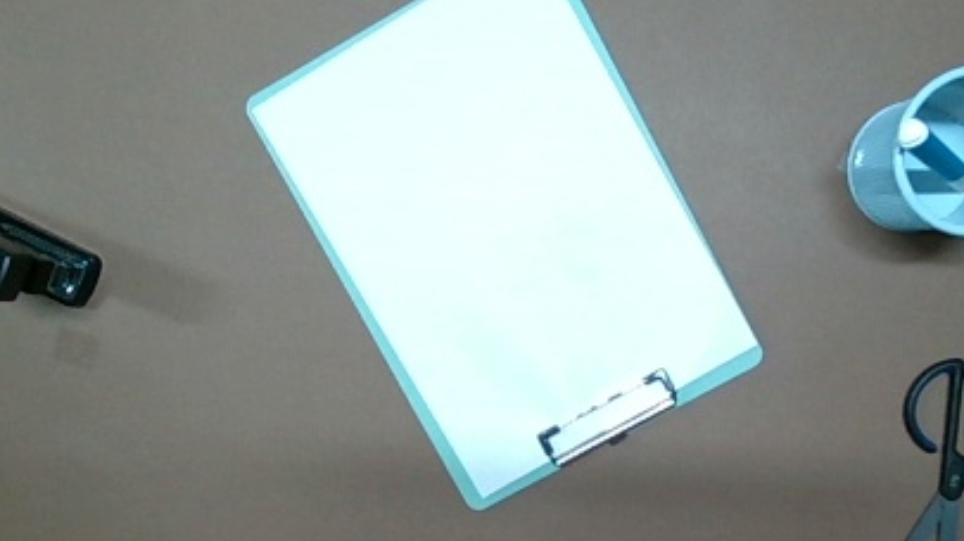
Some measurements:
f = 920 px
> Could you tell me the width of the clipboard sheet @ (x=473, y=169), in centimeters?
~22.0 centimeters
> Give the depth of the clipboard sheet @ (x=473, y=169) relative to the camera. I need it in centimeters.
~59.7 centimeters
